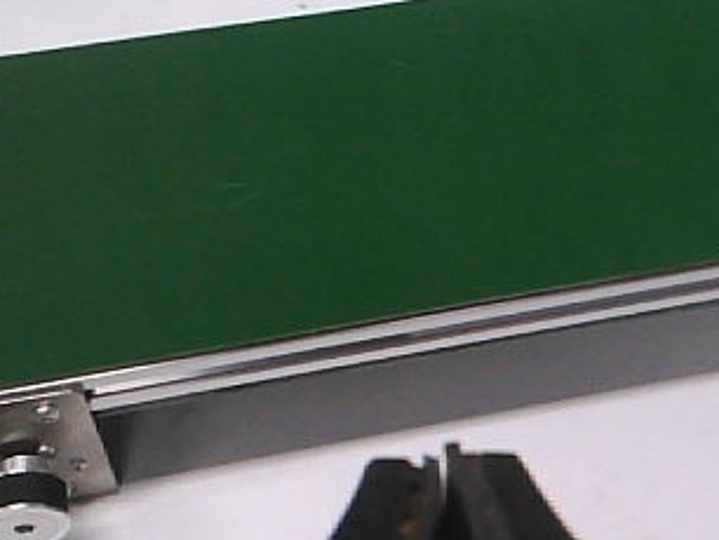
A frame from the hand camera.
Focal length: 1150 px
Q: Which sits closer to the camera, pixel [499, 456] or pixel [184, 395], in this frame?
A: pixel [499, 456]
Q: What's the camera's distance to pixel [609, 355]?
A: 17.2in
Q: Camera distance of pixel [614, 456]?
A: 16.2in
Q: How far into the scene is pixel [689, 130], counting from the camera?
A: 16.2in
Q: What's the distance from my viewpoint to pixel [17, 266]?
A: 15.2in
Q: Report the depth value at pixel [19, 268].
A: 15.2in
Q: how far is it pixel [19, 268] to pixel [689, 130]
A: 9.3in
